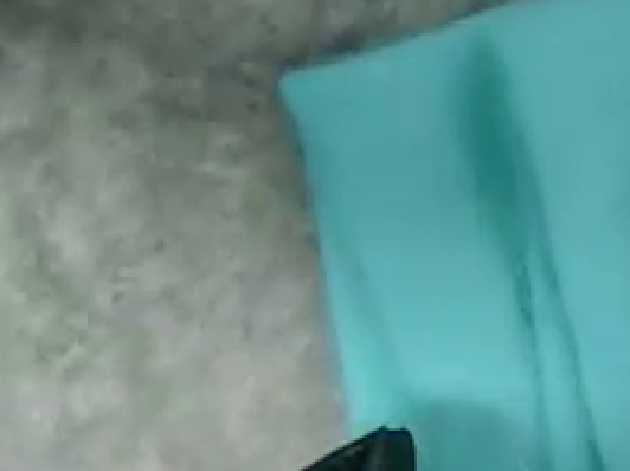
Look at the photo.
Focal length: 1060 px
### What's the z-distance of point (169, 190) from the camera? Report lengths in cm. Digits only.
13.1

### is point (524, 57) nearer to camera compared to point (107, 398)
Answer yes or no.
Yes.

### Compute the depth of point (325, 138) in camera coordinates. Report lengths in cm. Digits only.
12.6

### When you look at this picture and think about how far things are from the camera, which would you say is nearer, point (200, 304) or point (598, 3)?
point (598, 3)

